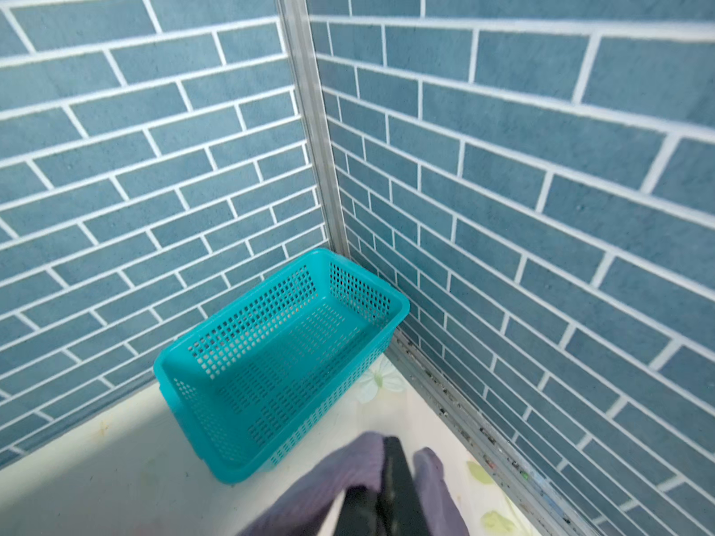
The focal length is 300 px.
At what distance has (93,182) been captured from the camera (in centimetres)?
41.1

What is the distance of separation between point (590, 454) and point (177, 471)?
0.57m

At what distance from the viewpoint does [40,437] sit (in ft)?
1.77

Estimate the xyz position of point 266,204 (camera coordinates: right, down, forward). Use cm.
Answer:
(-16.7, -11.0, 57.2)

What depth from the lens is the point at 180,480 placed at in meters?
0.46

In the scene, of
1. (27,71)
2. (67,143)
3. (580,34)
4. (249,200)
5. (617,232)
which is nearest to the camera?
(580,34)

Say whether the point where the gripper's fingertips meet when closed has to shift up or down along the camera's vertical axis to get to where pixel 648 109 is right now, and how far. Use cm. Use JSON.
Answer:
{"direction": "up", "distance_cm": 14.2}

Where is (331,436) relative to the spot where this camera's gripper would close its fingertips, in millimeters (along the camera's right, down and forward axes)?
(-45, 198, 383)

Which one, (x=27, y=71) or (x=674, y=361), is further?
(x=27, y=71)

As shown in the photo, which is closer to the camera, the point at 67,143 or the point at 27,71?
the point at 27,71

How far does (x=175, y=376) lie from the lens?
0.49 metres

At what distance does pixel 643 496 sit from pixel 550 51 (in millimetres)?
408

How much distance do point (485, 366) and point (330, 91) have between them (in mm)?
453

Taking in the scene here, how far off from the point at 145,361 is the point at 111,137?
38.5cm

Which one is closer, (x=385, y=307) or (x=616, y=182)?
(x=616, y=182)

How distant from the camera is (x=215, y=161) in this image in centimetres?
48.4

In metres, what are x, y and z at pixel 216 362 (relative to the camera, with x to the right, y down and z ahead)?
(-0.255, 0.162, 0.559)

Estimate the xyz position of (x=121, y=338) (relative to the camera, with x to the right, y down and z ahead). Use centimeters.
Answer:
(-40.8, 11.5, 54.1)

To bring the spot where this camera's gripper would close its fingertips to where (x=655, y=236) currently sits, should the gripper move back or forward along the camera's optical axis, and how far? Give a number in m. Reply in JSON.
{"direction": "forward", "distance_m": 0.103}

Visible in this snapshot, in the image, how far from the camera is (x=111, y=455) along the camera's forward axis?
500 millimetres

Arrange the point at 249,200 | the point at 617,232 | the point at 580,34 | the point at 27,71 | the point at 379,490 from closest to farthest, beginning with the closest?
1. the point at 379,490
2. the point at 580,34
3. the point at 617,232
4. the point at 27,71
5. the point at 249,200

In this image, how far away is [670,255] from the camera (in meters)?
0.19

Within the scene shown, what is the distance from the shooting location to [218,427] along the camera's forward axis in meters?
0.45

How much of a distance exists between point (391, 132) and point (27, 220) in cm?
46.8

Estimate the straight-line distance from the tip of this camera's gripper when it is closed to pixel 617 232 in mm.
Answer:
238

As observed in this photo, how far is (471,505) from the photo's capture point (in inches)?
15.39

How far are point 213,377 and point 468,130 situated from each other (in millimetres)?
554
